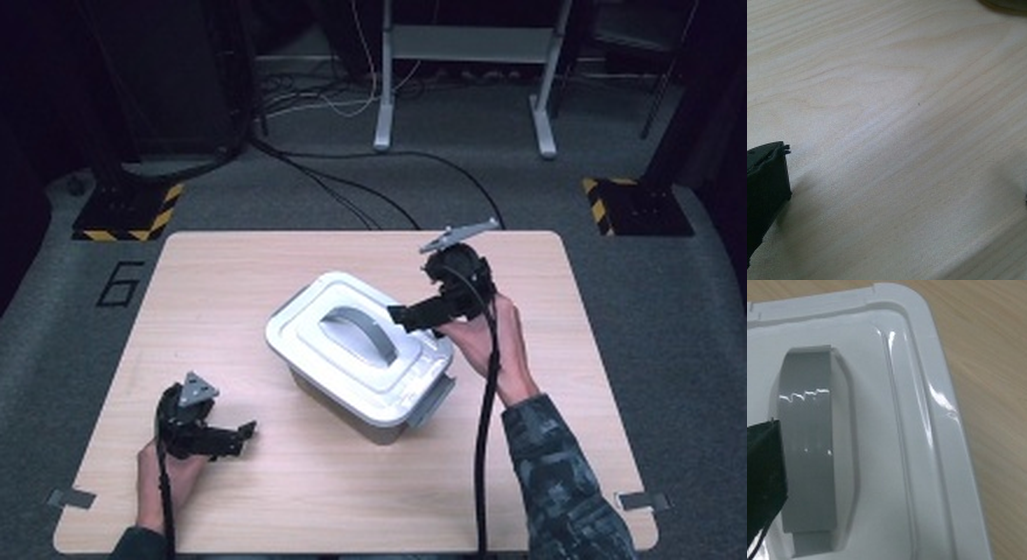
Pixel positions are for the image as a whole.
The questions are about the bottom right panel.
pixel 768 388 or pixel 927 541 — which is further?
pixel 768 388

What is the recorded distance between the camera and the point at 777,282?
0.456m

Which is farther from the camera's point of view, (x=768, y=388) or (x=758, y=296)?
(x=758, y=296)

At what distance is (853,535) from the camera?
0.615 feet

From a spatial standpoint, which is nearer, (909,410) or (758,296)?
(909,410)

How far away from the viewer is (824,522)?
16.6 centimetres

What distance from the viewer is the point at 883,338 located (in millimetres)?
232

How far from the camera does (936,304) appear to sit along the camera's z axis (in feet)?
1.331

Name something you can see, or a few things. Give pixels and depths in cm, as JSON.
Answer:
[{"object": "handle", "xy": [808, 425], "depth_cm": 15.9}]

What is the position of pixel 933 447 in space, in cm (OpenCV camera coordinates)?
(2.8, 1.6, 18.9)

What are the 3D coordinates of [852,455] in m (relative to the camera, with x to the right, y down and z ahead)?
(-0.021, 0.022, 0.202)

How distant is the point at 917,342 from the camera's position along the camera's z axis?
0.213m

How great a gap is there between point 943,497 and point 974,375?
207 millimetres

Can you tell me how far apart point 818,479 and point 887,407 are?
0.230 feet

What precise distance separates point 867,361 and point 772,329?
83 mm

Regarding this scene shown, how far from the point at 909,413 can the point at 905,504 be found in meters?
0.056

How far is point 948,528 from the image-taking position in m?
0.169

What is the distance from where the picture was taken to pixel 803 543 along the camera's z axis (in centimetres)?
18.6
